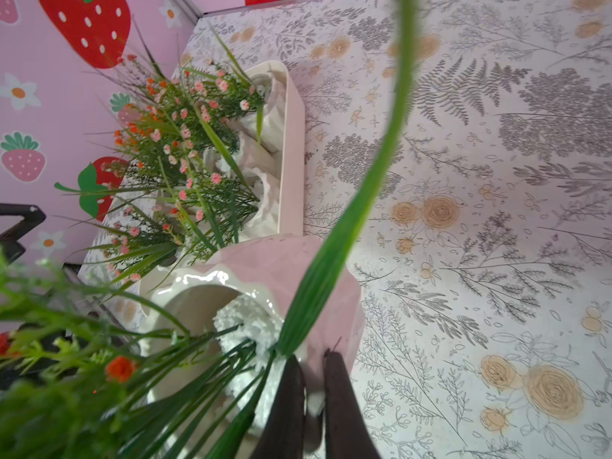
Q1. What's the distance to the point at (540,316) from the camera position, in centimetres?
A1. Roughly 24.1 centimetres.

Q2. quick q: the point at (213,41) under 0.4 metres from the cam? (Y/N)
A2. N.

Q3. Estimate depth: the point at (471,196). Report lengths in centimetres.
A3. Roughly 29.4 centimetres.

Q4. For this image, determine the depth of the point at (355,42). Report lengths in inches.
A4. Roughly 17.0 inches.

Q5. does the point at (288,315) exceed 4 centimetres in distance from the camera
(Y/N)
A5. Y.

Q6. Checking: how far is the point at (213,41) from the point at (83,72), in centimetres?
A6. Roughly 30.5 centimetres.

